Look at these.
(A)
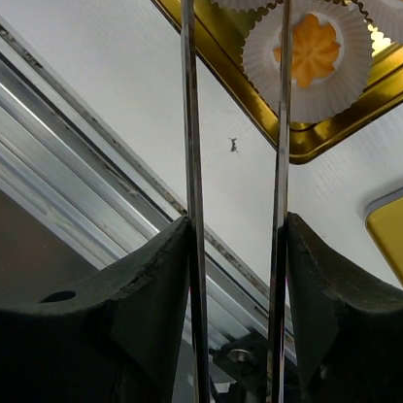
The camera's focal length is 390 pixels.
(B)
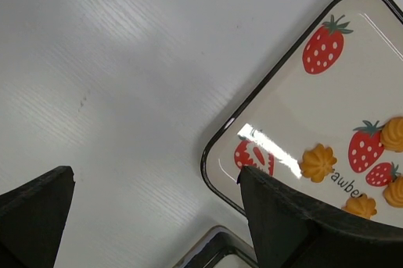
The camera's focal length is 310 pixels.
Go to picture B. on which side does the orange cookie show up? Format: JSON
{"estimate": "right"}

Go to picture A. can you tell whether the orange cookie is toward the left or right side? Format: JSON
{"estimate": "right"}

